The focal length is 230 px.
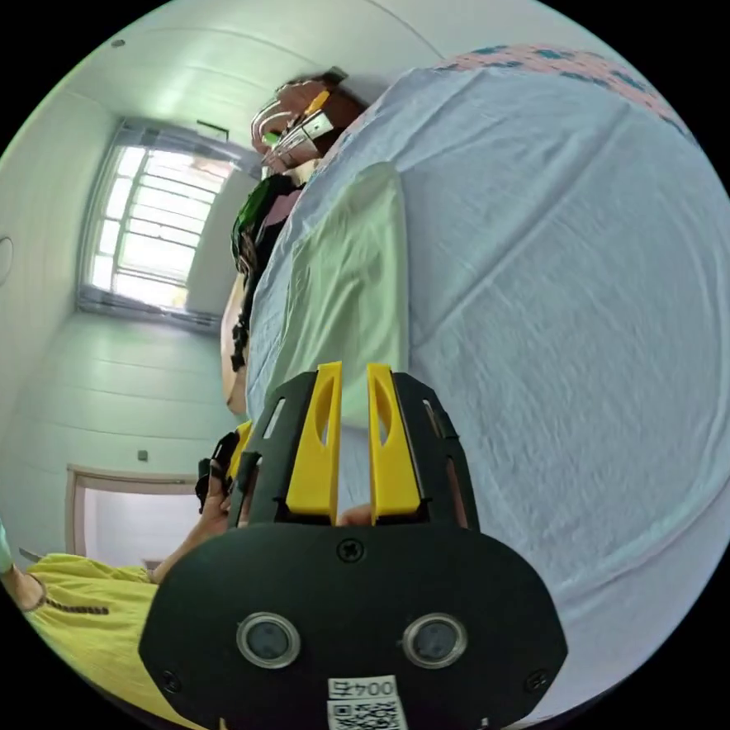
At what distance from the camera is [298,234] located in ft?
1.698

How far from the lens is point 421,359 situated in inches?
9.05

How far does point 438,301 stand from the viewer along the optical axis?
22.4 centimetres

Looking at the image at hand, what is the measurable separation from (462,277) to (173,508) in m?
2.554

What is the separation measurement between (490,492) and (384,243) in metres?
0.294

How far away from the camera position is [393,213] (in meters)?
0.265

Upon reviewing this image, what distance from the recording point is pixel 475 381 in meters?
0.187

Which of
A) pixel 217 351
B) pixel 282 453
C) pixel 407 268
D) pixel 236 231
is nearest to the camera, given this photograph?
pixel 282 453

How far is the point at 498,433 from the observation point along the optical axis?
165 mm

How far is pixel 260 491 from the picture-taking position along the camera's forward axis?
0.195ft

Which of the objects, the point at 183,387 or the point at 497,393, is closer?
the point at 497,393

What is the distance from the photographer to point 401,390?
99 mm

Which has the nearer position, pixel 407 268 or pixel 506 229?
pixel 506 229

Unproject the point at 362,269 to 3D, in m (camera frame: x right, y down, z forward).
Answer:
(-0.003, -0.128, 0.297)

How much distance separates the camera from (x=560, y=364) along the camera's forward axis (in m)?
0.138

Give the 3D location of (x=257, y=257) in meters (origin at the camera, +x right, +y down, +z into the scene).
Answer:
(-0.720, -0.733, 1.367)

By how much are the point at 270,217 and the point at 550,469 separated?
1.652 meters

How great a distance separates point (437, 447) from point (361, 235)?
0.320 meters

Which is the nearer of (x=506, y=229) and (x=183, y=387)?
(x=506, y=229)

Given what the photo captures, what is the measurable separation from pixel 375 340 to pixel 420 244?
0.128 m

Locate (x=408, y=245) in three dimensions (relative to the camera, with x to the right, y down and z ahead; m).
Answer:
(0.054, -0.147, 0.262)

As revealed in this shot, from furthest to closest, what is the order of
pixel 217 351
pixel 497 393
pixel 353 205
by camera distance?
1. pixel 217 351
2. pixel 353 205
3. pixel 497 393
